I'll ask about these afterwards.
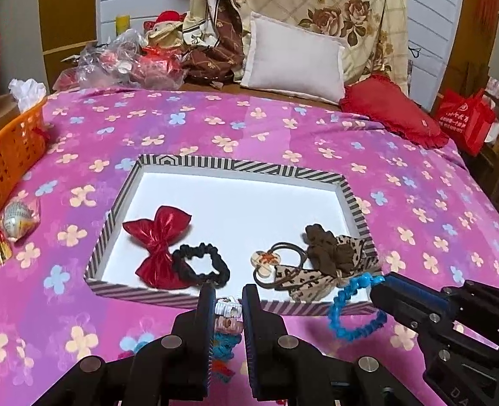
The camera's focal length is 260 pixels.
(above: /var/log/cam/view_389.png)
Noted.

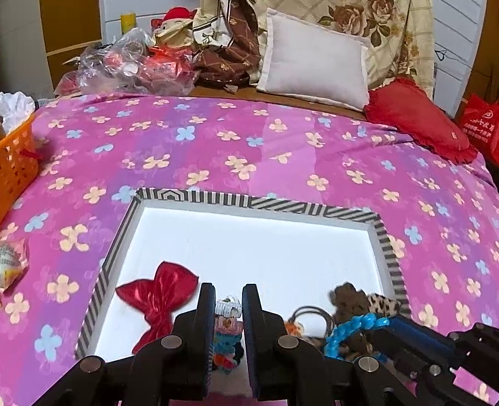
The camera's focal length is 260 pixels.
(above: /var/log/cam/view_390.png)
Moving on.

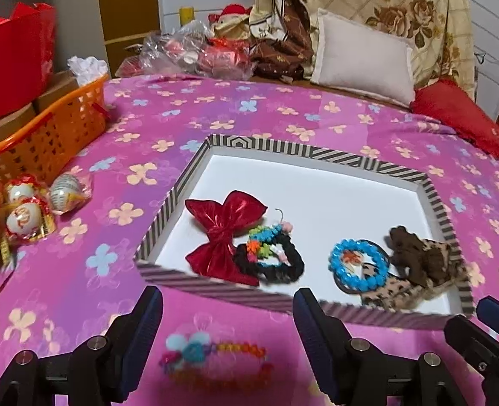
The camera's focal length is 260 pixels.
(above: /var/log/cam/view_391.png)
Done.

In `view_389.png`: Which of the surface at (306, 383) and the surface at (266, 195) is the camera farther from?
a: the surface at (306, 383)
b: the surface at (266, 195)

b

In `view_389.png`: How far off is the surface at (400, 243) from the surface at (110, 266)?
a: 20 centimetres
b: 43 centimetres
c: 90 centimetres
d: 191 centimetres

b

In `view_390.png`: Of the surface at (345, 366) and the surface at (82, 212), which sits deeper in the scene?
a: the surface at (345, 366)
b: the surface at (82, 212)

b

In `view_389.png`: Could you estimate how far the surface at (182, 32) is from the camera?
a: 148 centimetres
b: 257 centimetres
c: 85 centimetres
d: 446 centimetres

c

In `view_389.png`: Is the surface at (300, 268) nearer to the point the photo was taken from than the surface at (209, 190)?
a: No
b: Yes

b

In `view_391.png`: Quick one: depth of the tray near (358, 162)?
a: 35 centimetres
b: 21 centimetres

a

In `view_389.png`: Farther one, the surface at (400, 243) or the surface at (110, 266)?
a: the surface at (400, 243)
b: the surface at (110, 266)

a

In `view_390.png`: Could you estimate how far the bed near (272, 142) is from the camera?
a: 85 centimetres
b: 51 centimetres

b

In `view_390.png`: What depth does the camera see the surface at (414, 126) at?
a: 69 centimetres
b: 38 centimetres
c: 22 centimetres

a

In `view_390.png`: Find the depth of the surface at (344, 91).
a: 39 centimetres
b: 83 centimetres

b

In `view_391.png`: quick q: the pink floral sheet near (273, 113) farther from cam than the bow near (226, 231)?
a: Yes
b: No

a

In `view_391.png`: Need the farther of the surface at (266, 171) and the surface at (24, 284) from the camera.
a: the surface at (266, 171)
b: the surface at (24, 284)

a

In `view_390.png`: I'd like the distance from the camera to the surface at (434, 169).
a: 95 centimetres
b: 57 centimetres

b

